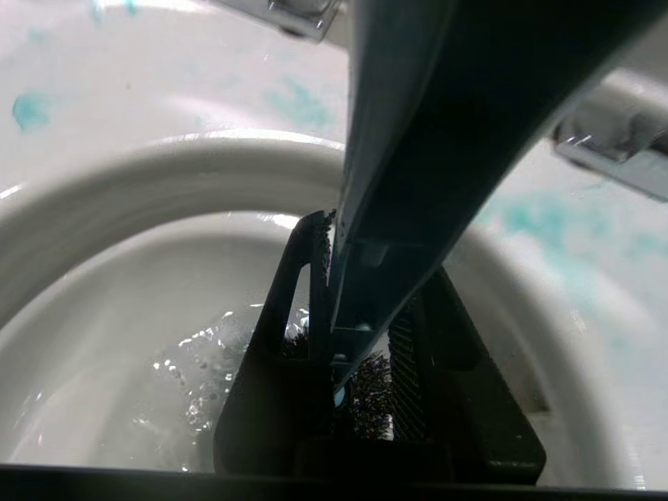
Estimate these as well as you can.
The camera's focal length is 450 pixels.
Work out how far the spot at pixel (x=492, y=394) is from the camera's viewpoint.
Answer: approx. 0.078 m
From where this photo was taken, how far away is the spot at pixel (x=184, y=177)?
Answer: approx. 0.201 m
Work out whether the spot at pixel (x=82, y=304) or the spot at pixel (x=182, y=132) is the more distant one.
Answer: the spot at pixel (x=82, y=304)
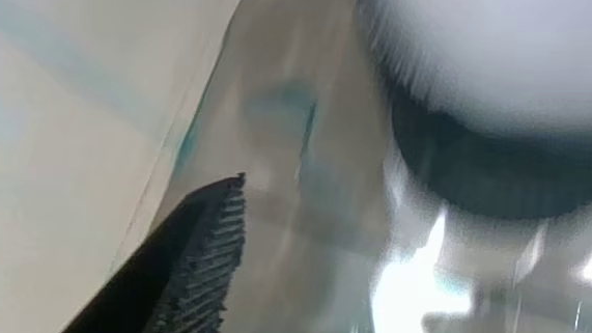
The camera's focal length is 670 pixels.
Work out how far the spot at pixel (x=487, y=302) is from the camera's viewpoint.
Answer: approx. 0.219 m
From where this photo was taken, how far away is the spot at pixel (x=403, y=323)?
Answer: approx. 0.222 m
